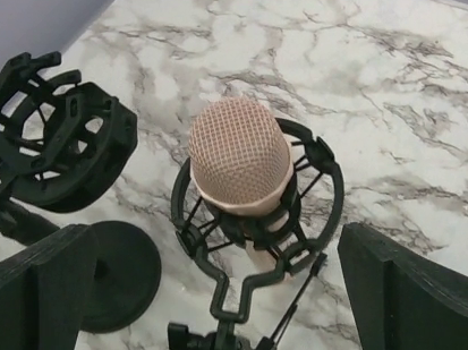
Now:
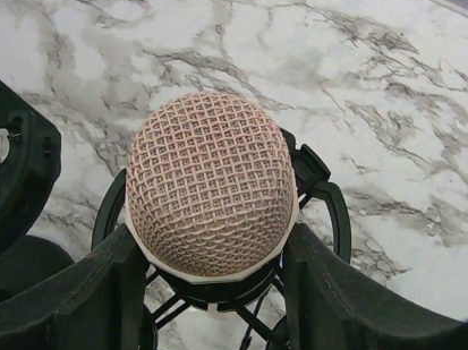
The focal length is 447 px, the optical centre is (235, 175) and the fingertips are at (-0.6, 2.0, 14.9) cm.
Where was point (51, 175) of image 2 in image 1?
[130, 144]
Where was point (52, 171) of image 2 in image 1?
[131, 142]
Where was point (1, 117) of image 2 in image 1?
[98, 105]
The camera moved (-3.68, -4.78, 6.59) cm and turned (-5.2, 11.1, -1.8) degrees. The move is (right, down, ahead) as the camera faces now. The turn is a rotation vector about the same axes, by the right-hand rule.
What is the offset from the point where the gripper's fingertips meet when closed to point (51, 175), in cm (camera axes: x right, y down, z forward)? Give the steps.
In image 1: (130, 144)
Lens distortion: small
Without the rotation = (130, 144) rotated by (5.2, -11.1, 1.8) degrees = (33, 94)
Parallax in y = 94 - 175 = -81 px
Pixels from centre = 94 - 175 = -81 px
Depth = (focal length · move down - pixels from centre · move ahead) / parallax = (447 · (-4.78) - (-81) · 6.59) / (-81) = (-2136.66 - (-533.79)) / (-81) = -1602.87 / (-81) = 19.8 cm
Right of the camera = (x - centre x) · depth / focal length = (51 - 235) · 19.8 / 447 = -8.2 cm
Down from the camera = (y - centre y) · depth / focal length = (175 - 175) · 19.8 / 447 = 0.0 cm
Offset = (right, down, depth) - fingertips = (-8.2, 0.0, 19.8) - (-0.6, 2.0, 14.9) = (-7.6, -2.0, 4.9) cm
Between the fingers? no
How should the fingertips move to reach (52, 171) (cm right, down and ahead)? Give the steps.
In image 1: (131, 142)
Lens distortion: small
Without the rotation = (131, 142) rotated by (5.2, -11.1, 1.8) degrees = (34, 92)
Parallax in y = 92 - 171 = -79 px
Pixels from centre = 92 - 175 = -83 px
Depth = (focal length · move down - pixels from centre · move ahead) / parallax = (447 · (-4.78) - (-83) · 6.59) / (-79) = (-2136.66 - (-546.97)) / (-79) = -1589.69 / (-79) = 20.1 cm
Right of the camera = (x - centre x) · depth / focal length = (52 - 235) · 20.1 / 447 = -8.2 cm
Down from the camera = (y - centre y) · depth / focal length = (171 - 175) · 20.1 / 447 = -0.2 cm
Offset = (right, down, depth) - fingertips = (-8.2, -0.2, 20.1) - (-0.6, 2.0, 14.9) = (-7.6, -2.2, 5.2) cm
Between the fingers? no
